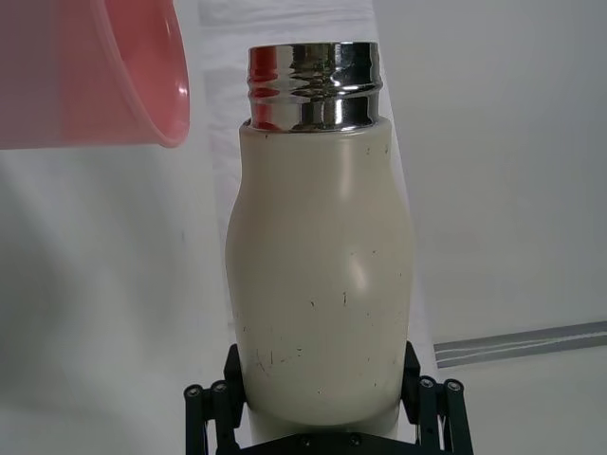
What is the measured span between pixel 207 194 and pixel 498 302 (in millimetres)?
657

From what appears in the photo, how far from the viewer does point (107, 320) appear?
0.717ft

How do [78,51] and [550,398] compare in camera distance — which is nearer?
[78,51]

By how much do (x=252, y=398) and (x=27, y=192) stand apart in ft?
0.442

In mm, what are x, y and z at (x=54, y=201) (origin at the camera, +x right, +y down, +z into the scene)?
(-126, -16, 185)

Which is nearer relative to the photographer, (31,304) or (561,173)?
(31,304)

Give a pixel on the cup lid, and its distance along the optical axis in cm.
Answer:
(90, 76), 8.6 cm

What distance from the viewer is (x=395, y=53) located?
2.551 feet

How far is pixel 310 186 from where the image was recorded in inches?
4.32

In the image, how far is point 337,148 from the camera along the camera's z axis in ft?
0.347

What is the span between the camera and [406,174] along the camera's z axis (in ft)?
2.736

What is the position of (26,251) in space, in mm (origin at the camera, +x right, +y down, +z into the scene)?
(-121, 8, 160)

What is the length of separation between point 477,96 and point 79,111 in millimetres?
855

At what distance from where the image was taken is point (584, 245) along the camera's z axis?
31.56 inches

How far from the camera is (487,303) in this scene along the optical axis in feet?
2.641

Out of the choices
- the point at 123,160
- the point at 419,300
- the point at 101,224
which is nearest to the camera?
the point at 101,224

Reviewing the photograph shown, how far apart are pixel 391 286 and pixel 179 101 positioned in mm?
100

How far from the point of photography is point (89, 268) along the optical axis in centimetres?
20.7
